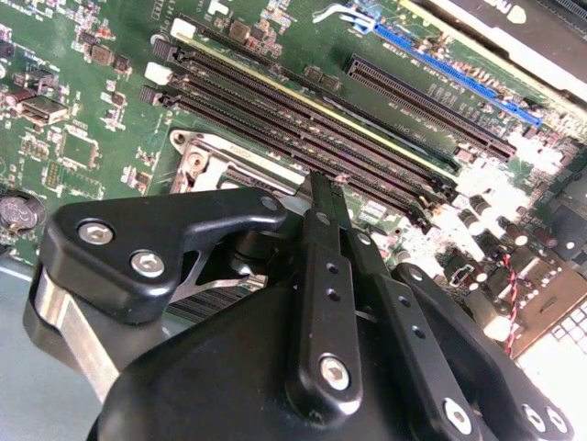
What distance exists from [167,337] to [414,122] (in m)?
0.150

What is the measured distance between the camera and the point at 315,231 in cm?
11.1

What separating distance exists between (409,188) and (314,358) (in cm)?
13.9

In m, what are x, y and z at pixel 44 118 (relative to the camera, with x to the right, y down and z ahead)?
(-0.114, -0.046, 0.165)

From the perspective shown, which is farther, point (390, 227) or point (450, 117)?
point (390, 227)

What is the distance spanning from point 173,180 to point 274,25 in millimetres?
91

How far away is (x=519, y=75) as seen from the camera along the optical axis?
97mm

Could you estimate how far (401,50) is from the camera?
0.524 ft

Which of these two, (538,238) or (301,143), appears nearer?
(301,143)

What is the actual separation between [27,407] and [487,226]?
0.812 feet

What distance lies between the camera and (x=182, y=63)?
0.160 m

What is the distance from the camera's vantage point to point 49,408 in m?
0.169

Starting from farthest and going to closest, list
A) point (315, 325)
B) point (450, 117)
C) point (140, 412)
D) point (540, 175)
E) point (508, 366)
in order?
point (540, 175) → point (450, 117) → point (508, 366) → point (315, 325) → point (140, 412)

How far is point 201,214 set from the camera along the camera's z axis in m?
0.093

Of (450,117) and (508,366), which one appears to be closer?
(508,366)

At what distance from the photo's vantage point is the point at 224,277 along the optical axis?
10.6 cm

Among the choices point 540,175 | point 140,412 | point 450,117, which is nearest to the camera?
point 140,412

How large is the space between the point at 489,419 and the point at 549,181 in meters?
0.152

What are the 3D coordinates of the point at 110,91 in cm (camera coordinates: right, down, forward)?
(-8.6, -6.0, 17.1)

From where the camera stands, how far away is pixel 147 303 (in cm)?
6.7

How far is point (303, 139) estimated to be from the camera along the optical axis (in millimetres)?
175

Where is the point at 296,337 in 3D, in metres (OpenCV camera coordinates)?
(0.001, 0.023, 0.069)

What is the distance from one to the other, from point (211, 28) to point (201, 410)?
15.3 cm
